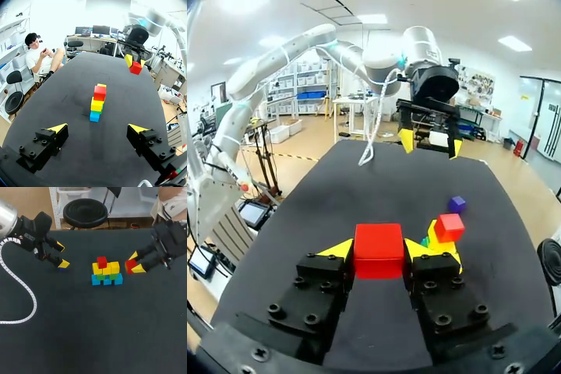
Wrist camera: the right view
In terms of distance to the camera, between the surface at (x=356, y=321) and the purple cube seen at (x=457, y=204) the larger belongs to the purple cube seen at (x=457, y=204).
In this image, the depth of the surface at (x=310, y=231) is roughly 31.3 cm.
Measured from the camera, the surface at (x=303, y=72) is 347.5 cm away.
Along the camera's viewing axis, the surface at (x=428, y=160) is 59.5 cm out.
